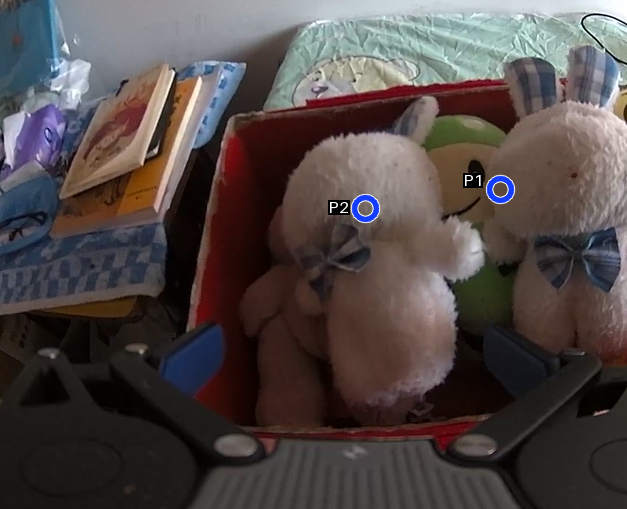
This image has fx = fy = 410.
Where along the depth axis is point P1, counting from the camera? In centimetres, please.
approximately 15.7cm
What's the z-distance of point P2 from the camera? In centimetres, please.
approximately 16.1cm
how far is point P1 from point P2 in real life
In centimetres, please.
approximately 5.8cm
